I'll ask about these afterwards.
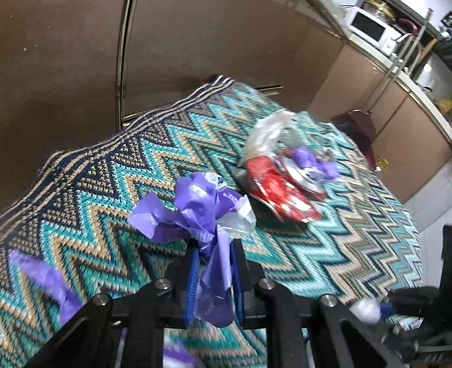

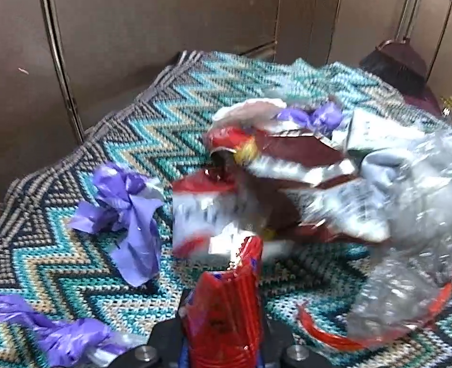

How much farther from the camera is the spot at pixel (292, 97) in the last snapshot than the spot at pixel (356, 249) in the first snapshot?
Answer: 140 mm
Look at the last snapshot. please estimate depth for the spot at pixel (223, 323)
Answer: 71 mm
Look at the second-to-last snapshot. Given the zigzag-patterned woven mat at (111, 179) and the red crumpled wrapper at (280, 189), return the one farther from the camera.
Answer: the red crumpled wrapper
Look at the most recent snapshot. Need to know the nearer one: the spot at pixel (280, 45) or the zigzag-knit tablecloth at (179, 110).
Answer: the zigzag-knit tablecloth at (179, 110)
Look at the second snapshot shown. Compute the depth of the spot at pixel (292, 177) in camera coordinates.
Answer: 173 mm
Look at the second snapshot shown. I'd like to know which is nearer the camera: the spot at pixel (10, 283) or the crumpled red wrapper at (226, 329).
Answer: the crumpled red wrapper at (226, 329)
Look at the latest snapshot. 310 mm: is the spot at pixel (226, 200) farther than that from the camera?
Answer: no
